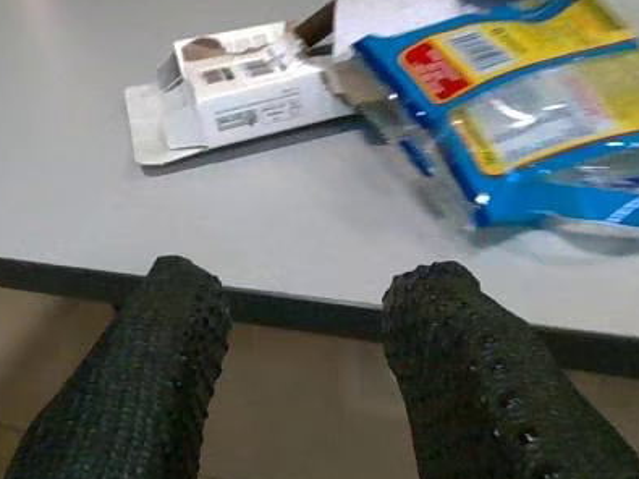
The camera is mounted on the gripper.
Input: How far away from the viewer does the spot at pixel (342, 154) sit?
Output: ~27.8 cm
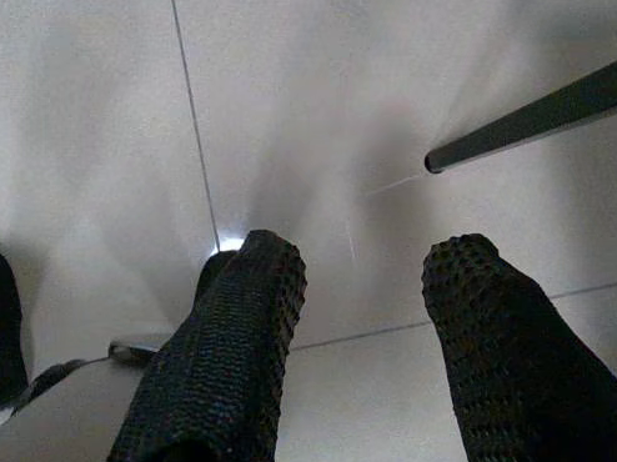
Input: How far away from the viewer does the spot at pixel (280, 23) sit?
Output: ~58.9 cm
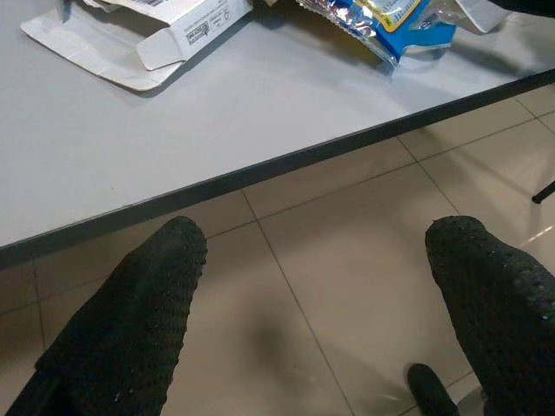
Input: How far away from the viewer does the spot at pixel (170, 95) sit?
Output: ~18.7 cm
